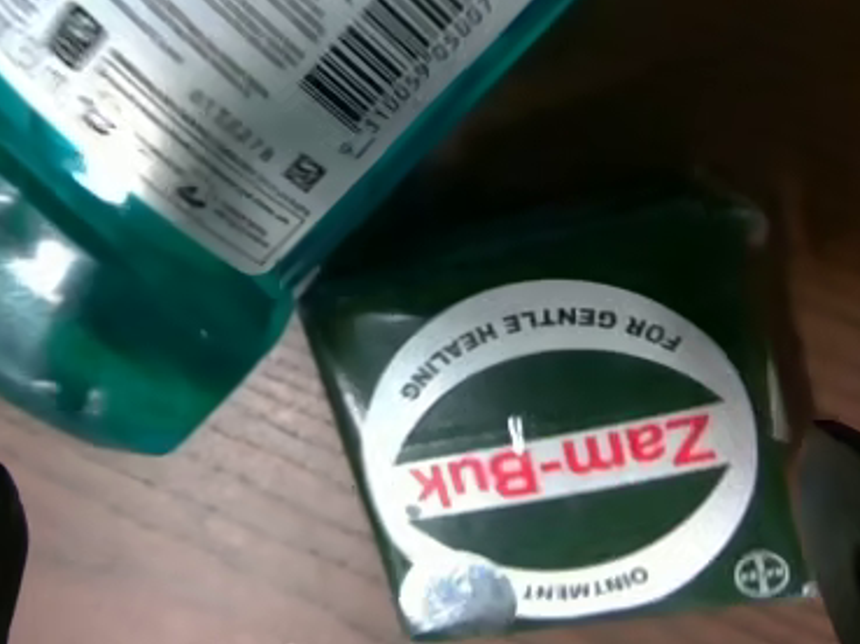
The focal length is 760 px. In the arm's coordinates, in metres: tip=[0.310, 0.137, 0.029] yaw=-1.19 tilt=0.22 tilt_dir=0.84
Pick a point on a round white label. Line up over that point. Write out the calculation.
Round white label: pixel (553, 432)
Where the gripper would land: (393, 451)
Offset right in the picture ≈ 0.022 m
Offset up in the picture ≈ 0.005 m
Picture right, in the arm's axes = (cos(yaw), sin(yaw)) = (cos(-1.19), sin(-1.19)) = (0.372, -0.928)
Picture up, in the arm's axes = (-sin(yaw), cos(yaw)) = (0.928, 0.372)
Move = offset right × picture right + offset up × picture up = 0.022 × (0.372, -0.928) + 0.005 × (0.928, 0.372) = (0.013, -0.019) m
Goal = tip + move = (0.310, 0.137) + (0.013, -0.019) = (0.323, 0.118) m
Distance to move = √(0.013² + (-0.019)²) = 0.023 m
Lined up before moving (within 0.02 m)? 0.023 ≥ 0.02, so no
